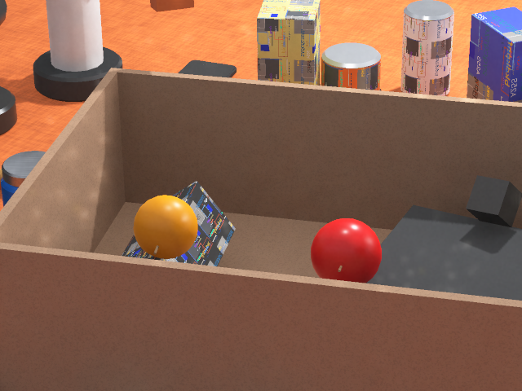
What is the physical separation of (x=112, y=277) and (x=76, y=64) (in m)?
0.728

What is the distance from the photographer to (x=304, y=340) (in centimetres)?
130.5

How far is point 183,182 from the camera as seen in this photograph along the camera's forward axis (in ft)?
5.630

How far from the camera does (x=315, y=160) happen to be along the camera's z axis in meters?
1.664

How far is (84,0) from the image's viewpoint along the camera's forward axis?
1.955 meters

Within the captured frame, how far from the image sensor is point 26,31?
87.17 inches

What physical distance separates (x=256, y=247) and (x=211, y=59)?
1.735ft

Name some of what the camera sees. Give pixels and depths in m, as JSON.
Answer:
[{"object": "cube", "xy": [494, 201], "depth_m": 1.527}]

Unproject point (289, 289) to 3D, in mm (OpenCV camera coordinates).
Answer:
(25, 81, 1282)

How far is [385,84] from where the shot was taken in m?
2.035

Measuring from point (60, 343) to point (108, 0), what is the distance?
105.1 cm

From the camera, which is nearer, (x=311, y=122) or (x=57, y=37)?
(x=311, y=122)

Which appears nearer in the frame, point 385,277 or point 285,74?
point 385,277

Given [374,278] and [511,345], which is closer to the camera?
[511,345]

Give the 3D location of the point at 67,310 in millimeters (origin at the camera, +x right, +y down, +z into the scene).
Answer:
(-176, 105, 1348)

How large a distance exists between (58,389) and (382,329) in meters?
0.324

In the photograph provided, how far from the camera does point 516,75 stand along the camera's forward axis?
1772mm

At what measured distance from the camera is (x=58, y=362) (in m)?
1.379
